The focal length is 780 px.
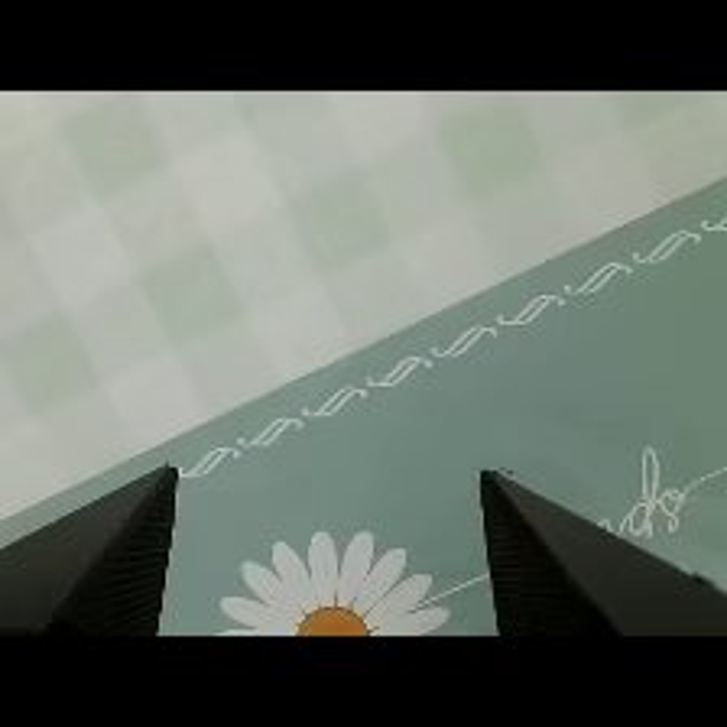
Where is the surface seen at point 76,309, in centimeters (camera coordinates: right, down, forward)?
(-12.6, -3.2, 37.3)

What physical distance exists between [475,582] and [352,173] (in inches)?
8.25

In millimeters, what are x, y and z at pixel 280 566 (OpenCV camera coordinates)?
(-29, 95, 391)

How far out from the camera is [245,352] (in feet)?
1.24

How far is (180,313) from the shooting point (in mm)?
374

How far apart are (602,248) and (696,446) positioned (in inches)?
4.24

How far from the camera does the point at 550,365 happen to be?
0.38 metres

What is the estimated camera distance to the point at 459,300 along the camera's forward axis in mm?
372

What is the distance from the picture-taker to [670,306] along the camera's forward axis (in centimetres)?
37.1

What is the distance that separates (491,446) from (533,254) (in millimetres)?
94

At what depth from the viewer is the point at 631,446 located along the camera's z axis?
38.0cm

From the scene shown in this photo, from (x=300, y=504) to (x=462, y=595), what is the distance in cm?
9.4

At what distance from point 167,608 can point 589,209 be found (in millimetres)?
285

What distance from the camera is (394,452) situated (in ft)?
1.25

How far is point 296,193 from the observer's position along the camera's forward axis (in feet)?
1.20

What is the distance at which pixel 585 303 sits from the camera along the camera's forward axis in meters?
0.37

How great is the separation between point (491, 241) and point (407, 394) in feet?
0.27

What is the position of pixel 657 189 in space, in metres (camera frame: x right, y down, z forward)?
(0.149, -0.088, 0.365)
